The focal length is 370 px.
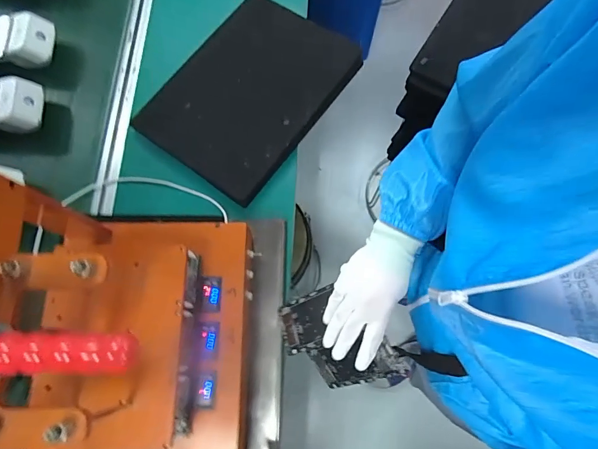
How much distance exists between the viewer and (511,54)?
0.31 m

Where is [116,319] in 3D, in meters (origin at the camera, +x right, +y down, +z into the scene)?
(-0.212, 0.111, 0.439)

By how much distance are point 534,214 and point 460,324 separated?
0.09 meters

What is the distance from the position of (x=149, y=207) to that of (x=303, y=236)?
363 millimetres

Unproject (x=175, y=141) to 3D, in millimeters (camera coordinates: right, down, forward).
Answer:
(-204, -138, 632)

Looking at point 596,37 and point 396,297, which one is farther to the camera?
point 396,297

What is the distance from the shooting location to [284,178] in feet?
2.05

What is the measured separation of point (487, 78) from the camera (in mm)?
331

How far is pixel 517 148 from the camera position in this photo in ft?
0.84

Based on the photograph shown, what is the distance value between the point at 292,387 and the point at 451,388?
0.82 metres

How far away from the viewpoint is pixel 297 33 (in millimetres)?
659

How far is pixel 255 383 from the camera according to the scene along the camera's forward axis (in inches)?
20.54

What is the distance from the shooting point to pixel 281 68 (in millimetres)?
655

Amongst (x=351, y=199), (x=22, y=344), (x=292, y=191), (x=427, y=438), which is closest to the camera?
(x=22, y=344)

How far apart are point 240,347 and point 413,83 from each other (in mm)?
535

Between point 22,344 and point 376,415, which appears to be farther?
point 376,415

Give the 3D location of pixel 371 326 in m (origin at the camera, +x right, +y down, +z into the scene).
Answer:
(0.088, 0.123, 0.438)

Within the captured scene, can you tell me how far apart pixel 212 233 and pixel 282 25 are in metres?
0.41

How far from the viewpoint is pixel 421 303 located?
0.45 meters

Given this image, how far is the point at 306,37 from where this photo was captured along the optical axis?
65.2 centimetres

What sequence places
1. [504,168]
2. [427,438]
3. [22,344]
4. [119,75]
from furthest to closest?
[427,438] → [119,75] → [504,168] → [22,344]

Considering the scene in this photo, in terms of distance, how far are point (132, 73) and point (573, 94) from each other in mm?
723
